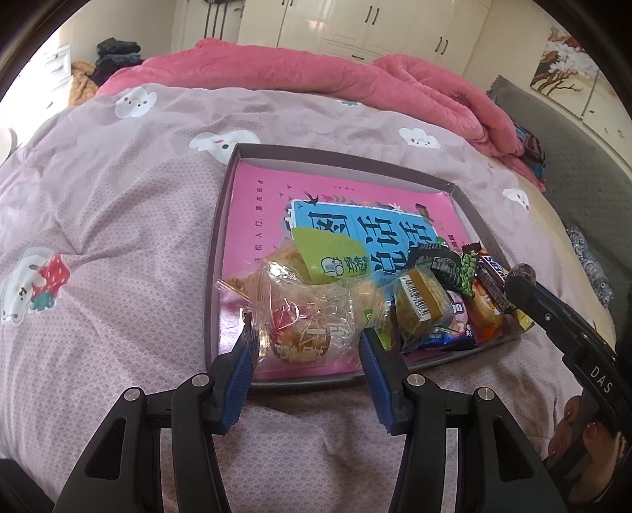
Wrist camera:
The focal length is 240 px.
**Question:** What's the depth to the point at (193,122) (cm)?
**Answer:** 27.3

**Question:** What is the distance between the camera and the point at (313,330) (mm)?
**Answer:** 99

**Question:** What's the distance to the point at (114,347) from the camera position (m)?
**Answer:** 0.102

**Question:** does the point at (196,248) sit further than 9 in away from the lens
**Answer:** No.

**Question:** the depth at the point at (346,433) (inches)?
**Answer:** 4.8

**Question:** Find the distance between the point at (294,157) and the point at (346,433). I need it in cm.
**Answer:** 25.7

